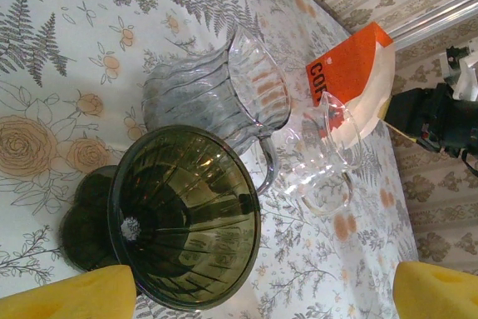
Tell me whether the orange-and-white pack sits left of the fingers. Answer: No
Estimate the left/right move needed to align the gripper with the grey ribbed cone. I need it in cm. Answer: Around 3.4 cm to the left.
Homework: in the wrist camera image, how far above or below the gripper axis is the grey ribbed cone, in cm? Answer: Estimate: 1.4 cm up.
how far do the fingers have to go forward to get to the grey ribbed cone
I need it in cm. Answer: Roughly 15.9 cm.
